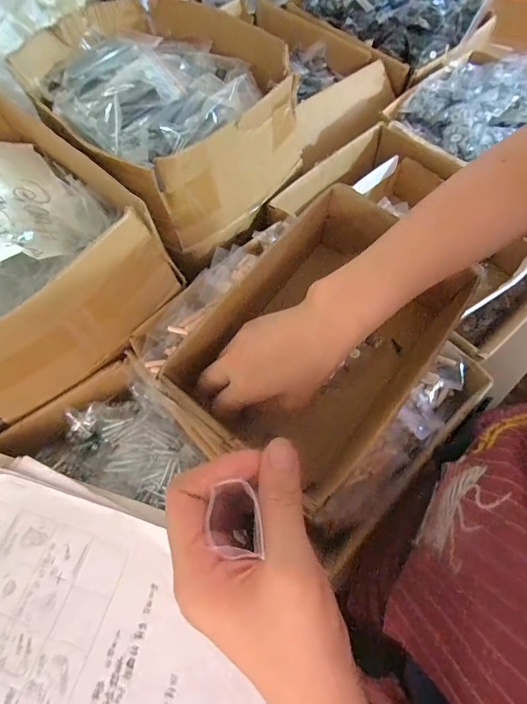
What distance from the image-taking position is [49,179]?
0.456m

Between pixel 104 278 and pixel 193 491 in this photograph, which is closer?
pixel 193 491

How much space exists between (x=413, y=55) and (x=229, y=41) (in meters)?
0.322

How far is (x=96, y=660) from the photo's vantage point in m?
0.294

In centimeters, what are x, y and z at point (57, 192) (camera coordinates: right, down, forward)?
(-24.5, -19.0, 45.0)

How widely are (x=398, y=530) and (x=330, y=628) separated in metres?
0.204

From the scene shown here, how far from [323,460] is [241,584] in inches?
8.23

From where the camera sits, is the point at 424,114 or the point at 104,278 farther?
the point at 424,114

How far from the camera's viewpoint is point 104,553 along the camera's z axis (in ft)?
1.073

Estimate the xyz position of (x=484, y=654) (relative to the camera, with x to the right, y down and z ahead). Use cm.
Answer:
(10.7, 14.5, 18.5)

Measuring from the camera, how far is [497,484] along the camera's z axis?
235mm

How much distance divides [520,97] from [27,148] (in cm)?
66.9

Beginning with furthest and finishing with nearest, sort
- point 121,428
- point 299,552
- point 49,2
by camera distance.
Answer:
point 49,2
point 121,428
point 299,552

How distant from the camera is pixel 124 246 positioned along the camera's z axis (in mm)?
349

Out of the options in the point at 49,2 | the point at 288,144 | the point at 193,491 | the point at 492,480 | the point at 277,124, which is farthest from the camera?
the point at 49,2

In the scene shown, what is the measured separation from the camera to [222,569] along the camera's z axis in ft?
0.596

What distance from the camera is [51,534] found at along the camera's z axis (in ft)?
1.099

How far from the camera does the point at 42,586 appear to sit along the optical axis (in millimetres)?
319

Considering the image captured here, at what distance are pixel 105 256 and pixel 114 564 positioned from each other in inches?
10.32

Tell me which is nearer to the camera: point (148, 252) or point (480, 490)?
point (480, 490)

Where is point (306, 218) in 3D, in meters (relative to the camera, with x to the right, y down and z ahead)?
(0.040, -0.124, 0.349)

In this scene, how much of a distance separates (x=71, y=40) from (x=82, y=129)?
0.197 meters

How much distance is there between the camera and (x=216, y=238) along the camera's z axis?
1.610 ft
